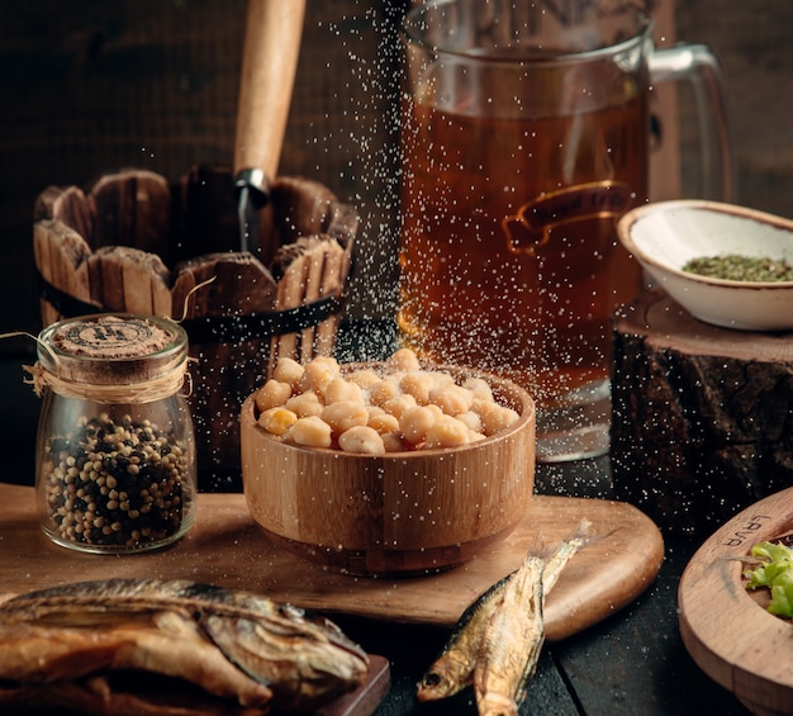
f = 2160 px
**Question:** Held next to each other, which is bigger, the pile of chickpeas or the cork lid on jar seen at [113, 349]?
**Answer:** The pile of chickpeas.

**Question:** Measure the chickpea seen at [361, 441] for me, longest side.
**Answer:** 1.4 cm.

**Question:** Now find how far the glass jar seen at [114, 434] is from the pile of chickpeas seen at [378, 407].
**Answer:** 8.6 cm.

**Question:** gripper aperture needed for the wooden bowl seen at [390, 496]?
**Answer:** 8.9 cm.

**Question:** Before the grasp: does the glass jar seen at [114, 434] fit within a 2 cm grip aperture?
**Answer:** No.

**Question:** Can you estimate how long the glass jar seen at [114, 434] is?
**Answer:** 7.7 cm.

